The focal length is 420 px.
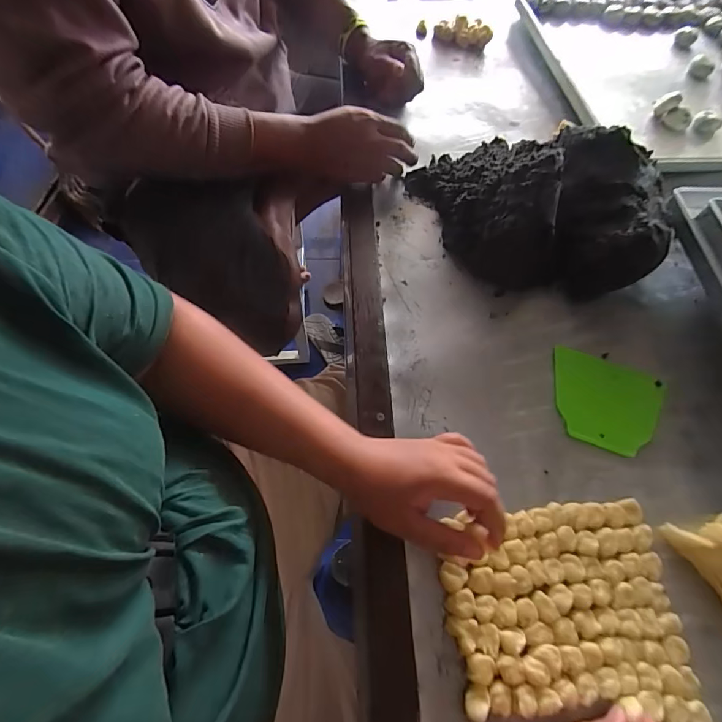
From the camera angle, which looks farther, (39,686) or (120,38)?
(120,38)

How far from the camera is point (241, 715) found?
304 mm

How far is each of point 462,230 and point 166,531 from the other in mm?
459

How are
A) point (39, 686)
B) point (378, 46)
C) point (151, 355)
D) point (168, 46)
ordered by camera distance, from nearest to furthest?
point (39, 686) < point (151, 355) < point (168, 46) < point (378, 46)

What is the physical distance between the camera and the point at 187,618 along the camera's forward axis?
27.4 cm

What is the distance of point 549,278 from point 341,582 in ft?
2.63

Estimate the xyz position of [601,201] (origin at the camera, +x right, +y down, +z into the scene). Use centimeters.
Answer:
(28.1, -18.6, 49.3)

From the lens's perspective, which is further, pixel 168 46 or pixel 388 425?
pixel 168 46

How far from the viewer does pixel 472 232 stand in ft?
1.72

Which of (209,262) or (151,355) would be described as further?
(209,262)

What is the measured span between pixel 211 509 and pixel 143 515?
0.10m

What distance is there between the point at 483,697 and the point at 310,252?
1.23m

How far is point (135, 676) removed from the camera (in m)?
0.20

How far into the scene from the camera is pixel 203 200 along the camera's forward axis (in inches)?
24.97

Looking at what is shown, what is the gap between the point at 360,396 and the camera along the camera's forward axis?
44.5cm

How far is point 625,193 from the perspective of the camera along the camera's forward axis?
487mm

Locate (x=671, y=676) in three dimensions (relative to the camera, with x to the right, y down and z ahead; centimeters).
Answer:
(25.4, 25.8, 34.6)

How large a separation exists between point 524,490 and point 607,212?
1.087 ft

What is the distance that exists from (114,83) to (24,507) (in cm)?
41.8

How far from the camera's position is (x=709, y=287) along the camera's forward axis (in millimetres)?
523

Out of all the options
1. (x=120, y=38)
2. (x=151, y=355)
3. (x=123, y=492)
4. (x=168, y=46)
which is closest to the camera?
(x=123, y=492)

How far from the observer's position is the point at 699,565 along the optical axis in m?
0.38

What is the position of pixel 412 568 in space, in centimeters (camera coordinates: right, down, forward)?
(4.6, 18.6, 37.9)
